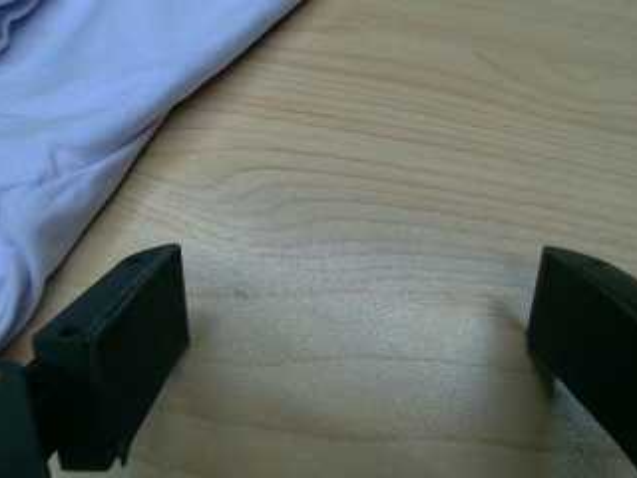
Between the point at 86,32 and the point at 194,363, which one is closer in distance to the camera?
the point at 194,363

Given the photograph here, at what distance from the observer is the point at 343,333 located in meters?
0.101

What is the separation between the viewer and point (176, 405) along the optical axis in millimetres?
93

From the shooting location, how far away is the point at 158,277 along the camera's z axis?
0.256 feet

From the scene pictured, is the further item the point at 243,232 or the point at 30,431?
the point at 243,232

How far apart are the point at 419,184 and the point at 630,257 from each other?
0.187ft

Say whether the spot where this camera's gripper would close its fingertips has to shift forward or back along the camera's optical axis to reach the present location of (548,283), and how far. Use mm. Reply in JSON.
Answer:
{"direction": "back", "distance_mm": 30}

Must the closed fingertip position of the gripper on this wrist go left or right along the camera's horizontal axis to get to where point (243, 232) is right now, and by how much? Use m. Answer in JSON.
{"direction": "left", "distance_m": 0.029}

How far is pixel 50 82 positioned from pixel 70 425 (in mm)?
103

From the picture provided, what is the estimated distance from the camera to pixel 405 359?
0.098 meters

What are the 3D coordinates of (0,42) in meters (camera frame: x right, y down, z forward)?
(-0.100, -0.062, 0.135)

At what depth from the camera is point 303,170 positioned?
0.406 feet

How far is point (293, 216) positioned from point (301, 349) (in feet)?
0.118

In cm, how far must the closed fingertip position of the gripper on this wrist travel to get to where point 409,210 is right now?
2.3

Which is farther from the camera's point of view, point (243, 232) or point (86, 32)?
point (86, 32)

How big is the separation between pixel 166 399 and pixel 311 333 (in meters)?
0.035

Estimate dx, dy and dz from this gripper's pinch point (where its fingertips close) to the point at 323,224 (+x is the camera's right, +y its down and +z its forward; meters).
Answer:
(-0.008, -0.013, 0.003)

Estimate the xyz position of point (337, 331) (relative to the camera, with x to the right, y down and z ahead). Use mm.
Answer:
(4, 22, 101)

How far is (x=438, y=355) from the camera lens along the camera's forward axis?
99mm

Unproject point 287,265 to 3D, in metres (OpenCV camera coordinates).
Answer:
(-0.008, 0.007, 0.109)

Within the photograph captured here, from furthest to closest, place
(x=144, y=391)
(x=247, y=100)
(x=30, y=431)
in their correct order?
(x=247, y=100)
(x=144, y=391)
(x=30, y=431)

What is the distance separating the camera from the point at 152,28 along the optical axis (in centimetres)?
13.0

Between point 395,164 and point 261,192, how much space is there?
0.039 metres

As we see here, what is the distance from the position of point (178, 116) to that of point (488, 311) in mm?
105

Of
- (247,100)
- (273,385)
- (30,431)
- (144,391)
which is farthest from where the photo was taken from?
(247,100)

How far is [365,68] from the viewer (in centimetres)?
14.4

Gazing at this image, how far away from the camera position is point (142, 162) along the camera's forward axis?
0.409 feet
